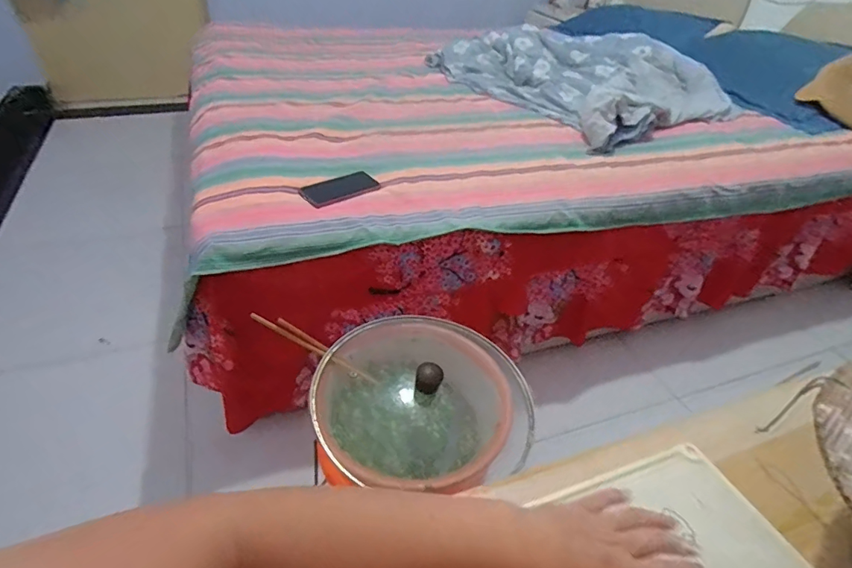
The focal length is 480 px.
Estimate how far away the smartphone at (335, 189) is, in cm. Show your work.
Edges: (304, 200), (376, 180)
Physical span parallel to the image plane ≈ 15.6 cm
Span in the image = √((376 - 304)² + (200 - 180)²) = 75 px
Distance = focal length × physical span / span in the image = 480 × 15.6 / 75 = 99.8 cm
